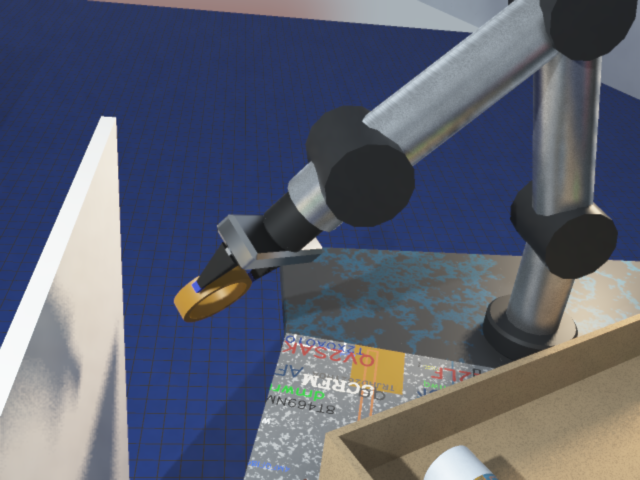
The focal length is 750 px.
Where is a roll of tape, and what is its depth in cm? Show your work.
Pixel: (216, 299)
Edges: (179, 310), (246, 272)
Apparent size = sqrt((246 - 179)^2 + (310 - 272)^2) = 77 px
Physical size ≈ 8.8 cm
Distance from the camera = focal length * physical size / apparent size = 750 * 8.8 / 77 = 85.7 cm
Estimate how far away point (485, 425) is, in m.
0.863
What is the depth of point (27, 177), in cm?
269.5
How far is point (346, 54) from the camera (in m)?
4.398
